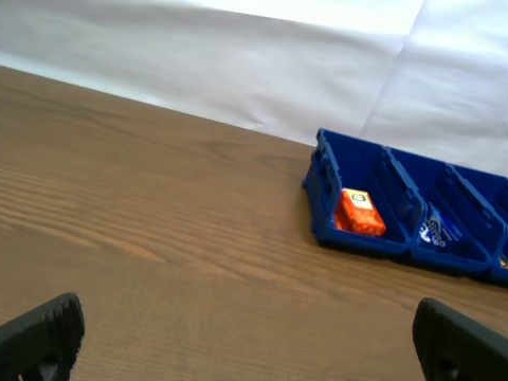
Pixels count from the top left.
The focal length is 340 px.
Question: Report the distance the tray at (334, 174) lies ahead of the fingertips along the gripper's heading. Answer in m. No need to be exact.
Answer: 0.28 m

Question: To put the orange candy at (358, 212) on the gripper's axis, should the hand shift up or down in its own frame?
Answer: Down

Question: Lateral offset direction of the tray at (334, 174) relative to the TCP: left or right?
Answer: Right

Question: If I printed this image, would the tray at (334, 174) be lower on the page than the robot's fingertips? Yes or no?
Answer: No

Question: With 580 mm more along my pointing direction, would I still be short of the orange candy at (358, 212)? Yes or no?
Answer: No

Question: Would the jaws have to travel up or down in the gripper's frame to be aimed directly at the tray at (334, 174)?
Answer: Down

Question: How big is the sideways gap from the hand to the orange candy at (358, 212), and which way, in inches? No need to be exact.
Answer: Right 5 in

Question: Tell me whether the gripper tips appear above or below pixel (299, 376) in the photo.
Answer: Above

